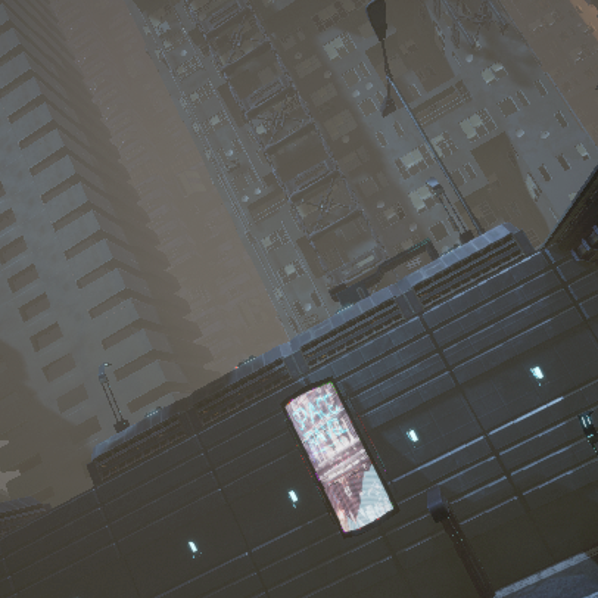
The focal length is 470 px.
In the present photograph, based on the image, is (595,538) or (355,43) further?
(355,43)

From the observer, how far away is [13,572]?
77.1 ft

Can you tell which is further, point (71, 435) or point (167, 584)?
point (71, 435)

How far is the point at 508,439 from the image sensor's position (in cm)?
1871

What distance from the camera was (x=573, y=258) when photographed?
19705 mm

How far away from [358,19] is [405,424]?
35.8 metres

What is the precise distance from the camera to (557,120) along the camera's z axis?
118ft

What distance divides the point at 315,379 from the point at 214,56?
31.1 m

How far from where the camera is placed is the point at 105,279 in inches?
1690

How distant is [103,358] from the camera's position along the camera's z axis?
4119 cm

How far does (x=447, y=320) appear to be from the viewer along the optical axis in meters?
20.7

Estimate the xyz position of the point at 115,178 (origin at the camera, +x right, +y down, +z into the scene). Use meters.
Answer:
(-19.20, -12.16, 54.70)

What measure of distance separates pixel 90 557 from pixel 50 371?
79.0 ft

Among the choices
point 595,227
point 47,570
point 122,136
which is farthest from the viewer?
point 122,136

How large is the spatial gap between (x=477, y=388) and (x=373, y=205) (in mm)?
21521

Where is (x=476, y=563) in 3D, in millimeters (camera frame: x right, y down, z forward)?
(7357, 10981, 17592)

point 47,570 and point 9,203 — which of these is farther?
point 9,203

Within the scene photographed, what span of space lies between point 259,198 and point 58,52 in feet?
119

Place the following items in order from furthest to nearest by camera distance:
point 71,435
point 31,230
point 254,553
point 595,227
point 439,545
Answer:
point 31,230 > point 71,435 > point 254,553 > point 439,545 > point 595,227

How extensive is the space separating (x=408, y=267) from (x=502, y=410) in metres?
18.0

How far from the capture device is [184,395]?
4059 cm

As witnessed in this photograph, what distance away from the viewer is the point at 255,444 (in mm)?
21624

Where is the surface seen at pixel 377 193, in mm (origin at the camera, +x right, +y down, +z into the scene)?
(6350, -7975, 38290)
